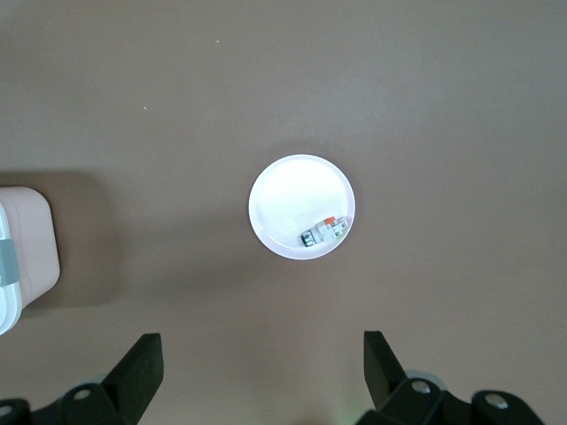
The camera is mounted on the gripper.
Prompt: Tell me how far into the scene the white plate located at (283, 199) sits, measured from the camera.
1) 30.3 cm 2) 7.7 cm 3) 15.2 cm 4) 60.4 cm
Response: 4

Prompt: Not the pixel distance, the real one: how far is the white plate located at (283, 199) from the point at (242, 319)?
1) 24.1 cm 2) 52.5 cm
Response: 1

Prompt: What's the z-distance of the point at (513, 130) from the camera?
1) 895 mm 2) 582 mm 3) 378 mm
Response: 2

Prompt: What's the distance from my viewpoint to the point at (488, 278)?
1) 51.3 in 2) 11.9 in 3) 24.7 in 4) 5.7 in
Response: 3

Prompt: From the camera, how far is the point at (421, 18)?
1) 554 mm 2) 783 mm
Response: 1

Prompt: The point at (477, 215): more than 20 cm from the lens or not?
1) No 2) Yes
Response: 2

